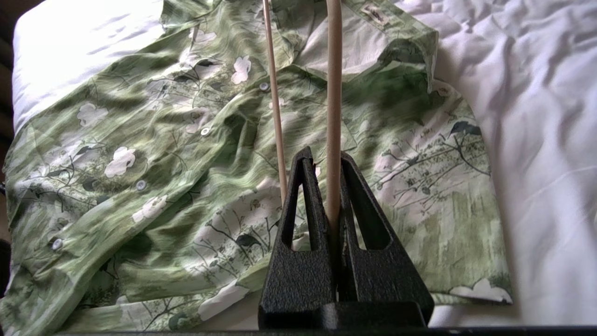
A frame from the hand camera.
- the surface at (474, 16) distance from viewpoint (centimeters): 42
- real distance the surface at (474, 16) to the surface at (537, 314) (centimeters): 38
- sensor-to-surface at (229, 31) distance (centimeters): 48
